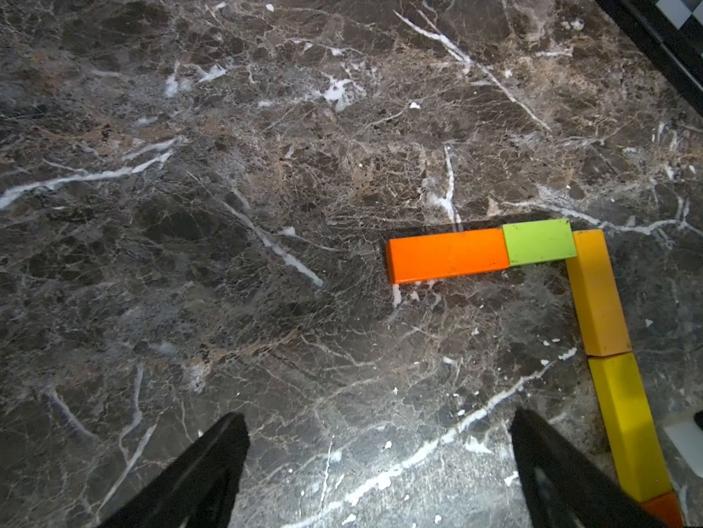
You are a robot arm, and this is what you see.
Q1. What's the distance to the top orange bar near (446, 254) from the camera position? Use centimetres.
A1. 21.0 centimetres

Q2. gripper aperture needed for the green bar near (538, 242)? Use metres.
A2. 0.029 metres

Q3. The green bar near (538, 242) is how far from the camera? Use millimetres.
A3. 226 millimetres

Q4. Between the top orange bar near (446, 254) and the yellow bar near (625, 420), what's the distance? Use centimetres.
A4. 17.2 centimetres

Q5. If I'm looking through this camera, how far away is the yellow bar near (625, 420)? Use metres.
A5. 0.213 metres

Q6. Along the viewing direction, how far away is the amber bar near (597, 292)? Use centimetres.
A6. 22.8 centimetres

